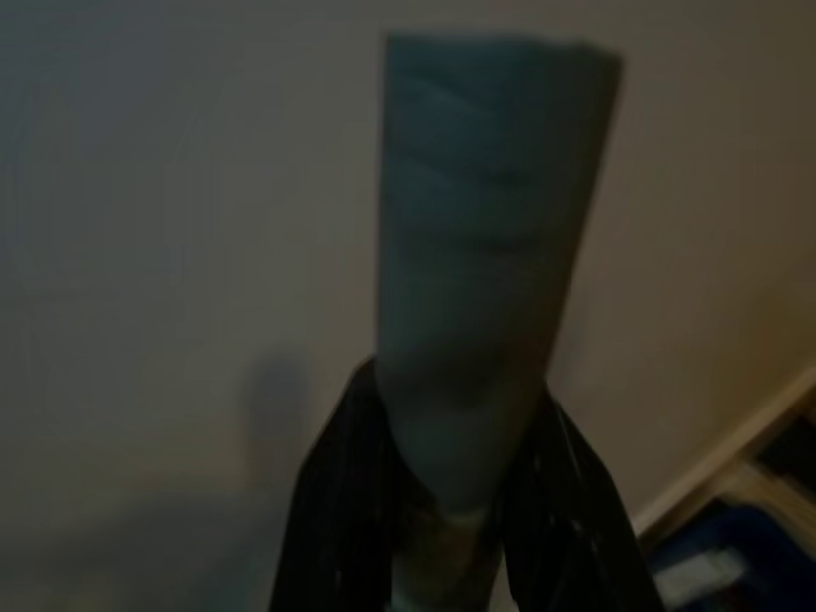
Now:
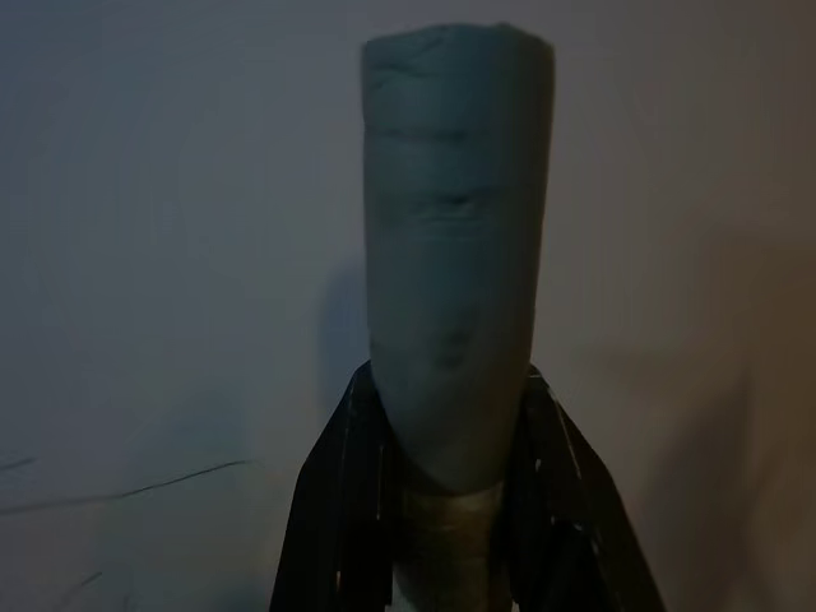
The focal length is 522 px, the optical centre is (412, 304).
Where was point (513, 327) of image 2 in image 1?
on the gripper
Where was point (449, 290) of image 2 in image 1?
moved
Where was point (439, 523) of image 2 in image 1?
moved
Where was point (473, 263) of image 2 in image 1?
moved
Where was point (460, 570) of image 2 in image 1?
moved
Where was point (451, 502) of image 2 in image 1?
moved
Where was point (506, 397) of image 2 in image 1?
on the gripper
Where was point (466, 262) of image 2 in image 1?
moved
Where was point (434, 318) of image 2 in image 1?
moved
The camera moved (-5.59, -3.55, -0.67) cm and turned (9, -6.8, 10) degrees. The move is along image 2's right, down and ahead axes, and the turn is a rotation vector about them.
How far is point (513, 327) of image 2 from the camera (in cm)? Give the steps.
Same point in image 1: it moves with the camera, so can't triangulate
Depth ≈ 6.5 cm
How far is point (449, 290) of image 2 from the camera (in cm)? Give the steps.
Same point in image 1: it moved, so can't triangulate
Depth ≈ 6.2 cm
